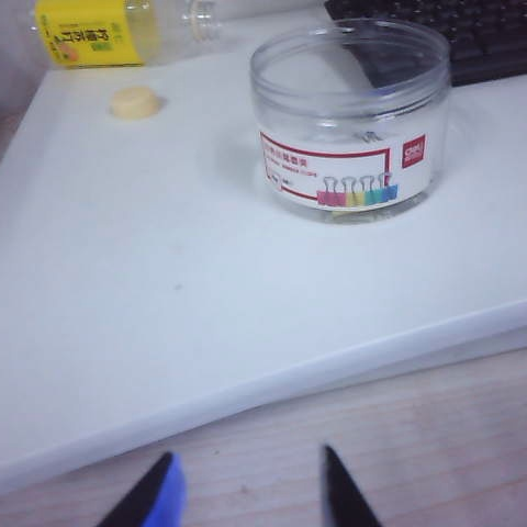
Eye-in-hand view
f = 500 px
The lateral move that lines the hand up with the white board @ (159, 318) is 5.3 cm left.
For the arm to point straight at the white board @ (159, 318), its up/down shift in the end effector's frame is 4.8 cm down.
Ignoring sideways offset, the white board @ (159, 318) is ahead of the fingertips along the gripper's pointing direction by 11.6 cm.
